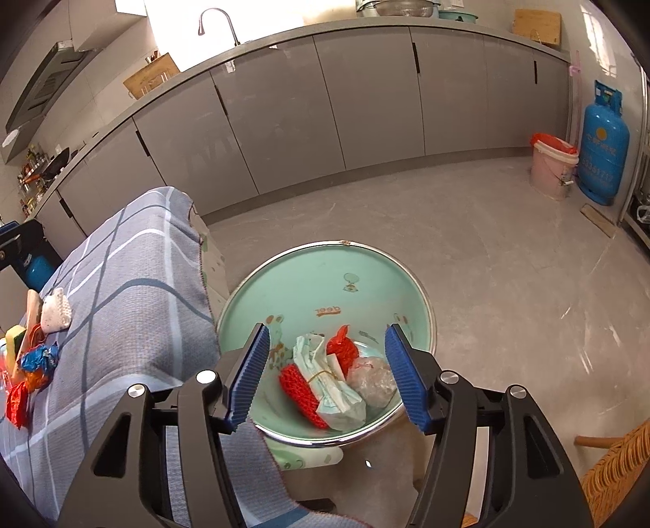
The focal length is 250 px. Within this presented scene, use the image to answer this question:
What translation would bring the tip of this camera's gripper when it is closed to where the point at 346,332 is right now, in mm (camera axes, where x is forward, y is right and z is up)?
(268, 33, -70)

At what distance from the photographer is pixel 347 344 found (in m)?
0.396

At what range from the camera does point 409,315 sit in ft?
0.893

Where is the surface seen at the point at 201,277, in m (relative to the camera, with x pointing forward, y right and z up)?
(0.293, -0.159, -0.013)

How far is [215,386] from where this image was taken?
0.224ft

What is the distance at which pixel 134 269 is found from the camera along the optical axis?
0.191 meters

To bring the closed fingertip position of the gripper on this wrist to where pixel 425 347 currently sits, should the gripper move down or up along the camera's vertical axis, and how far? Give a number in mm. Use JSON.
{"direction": "down", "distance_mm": 34}

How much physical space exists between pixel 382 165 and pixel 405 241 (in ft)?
1.557

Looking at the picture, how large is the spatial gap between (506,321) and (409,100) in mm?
939

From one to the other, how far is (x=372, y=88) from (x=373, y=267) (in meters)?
0.926

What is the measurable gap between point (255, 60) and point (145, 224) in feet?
2.804

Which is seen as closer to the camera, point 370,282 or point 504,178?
point 370,282

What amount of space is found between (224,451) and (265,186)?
113.2 centimetres

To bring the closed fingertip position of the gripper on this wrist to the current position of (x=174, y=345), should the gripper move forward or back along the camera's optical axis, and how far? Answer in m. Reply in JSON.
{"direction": "forward", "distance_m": 0.026}

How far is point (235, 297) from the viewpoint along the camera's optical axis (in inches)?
10.50

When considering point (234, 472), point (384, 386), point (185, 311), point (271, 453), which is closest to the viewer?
point (234, 472)

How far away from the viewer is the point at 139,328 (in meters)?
0.140

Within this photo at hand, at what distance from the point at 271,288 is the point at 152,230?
169 mm

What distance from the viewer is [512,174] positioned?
3.174ft

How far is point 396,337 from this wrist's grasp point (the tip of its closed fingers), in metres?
0.041

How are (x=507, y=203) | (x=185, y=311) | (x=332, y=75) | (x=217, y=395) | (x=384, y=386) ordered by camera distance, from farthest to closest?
(x=507, y=203) → (x=332, y=75) → (x=384, y=386) → (x=185, y=311) → (x=217, y=395)

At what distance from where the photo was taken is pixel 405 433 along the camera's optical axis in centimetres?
42.7

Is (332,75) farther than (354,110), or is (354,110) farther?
(354,110)

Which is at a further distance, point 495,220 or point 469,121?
point 469,121

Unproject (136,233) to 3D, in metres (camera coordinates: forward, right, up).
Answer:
(0.250, -0.240, 0.043)

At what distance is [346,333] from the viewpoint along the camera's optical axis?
397mm

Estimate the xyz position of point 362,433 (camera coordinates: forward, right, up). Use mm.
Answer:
(157, 28, -125)
